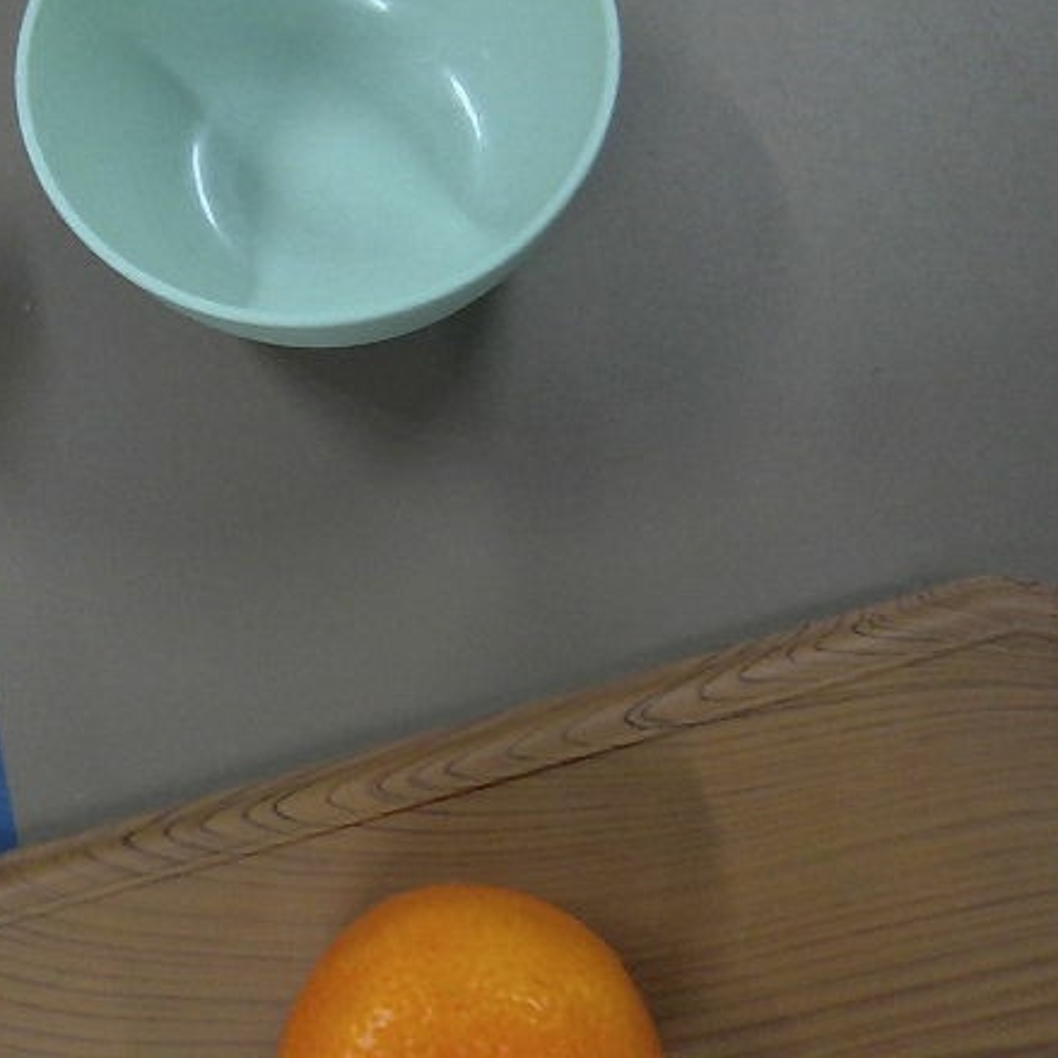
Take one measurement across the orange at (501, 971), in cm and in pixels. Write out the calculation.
Physical size ~ 5.6 cm
Edge pixels: (312, 971), (625, 971)
Size in pixels = 625 - 312 = 313 px
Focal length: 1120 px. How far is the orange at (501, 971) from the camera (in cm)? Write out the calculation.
Depth = focal length * physical size / size in pixels = 1120 * 5.6 / 313 = 20.0 cm
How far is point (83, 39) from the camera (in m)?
0.265
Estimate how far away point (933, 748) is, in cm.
24.3
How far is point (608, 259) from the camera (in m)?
0.292
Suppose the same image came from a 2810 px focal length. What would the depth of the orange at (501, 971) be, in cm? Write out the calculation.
Depth = focal length * physical size / size in pixels = 2810 * 5.6 / 313 = 50.3 cm
